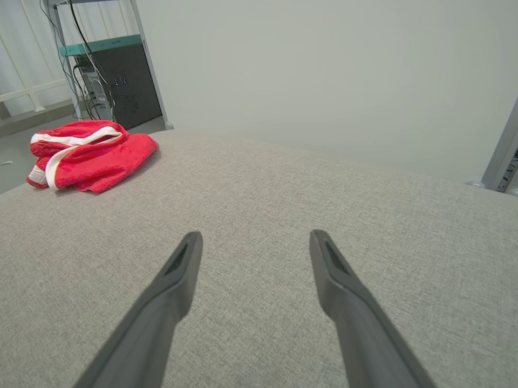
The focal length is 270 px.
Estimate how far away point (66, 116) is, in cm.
206.1
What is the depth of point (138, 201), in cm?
30.7
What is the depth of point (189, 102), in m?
0.882
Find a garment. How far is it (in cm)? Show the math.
Position in the image: (90, 154)
Opposite edges: (31, 151), (145, 160)
Apparent size = sqrt((145 - 31)^2 + (160 - 151)^2) = 114 px
Actual size ≈ 15.9 cm
Distance from the camera = focal length * actual size / apparent size = 270 * 15.9 / 114 = 37.7 cm
